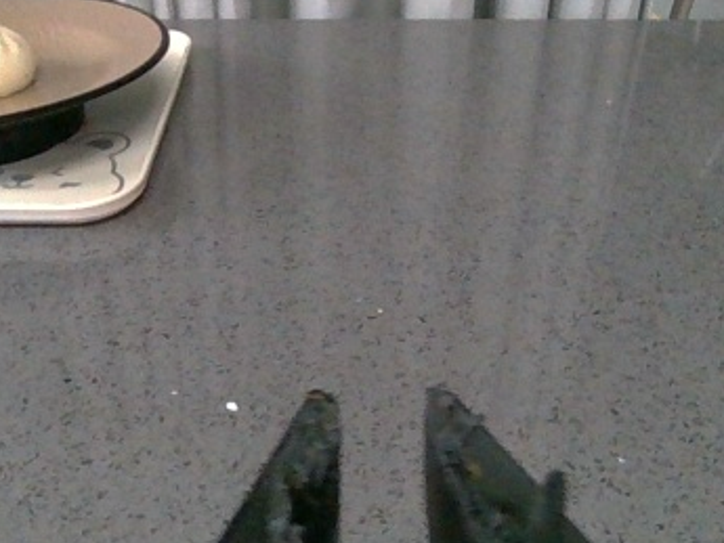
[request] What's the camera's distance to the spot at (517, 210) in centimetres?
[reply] 42.8 cm
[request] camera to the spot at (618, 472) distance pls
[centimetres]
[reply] 28.4 cm
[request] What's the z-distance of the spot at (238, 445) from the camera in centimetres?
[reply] 28.6 cm
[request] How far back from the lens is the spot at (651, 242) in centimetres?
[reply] 40.7 cm
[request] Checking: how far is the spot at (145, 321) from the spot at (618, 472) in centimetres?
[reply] 18.7 cm
